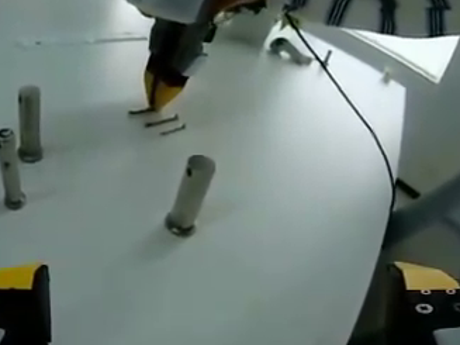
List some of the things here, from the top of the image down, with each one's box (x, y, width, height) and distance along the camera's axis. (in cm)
1. gray metal cylinder: [18, 86, 26, 77]; 22.4 cm
2. gray metal cylinder: [165, 155, 50, 82]; 19.2 cm

